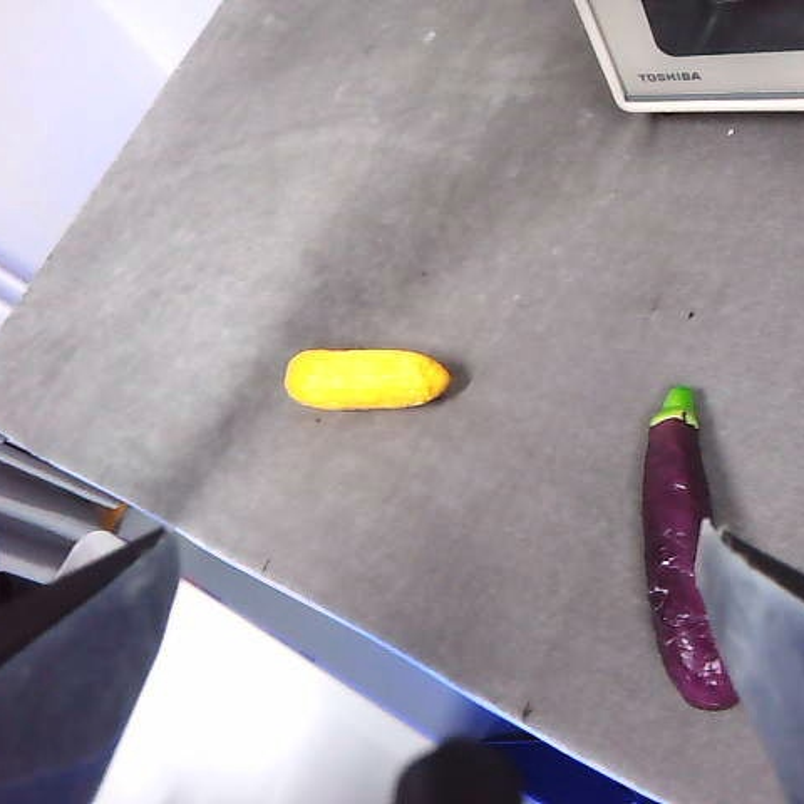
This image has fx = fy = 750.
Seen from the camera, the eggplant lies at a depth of 37.2 cm.
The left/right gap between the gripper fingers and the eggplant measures 11.1 cm right.
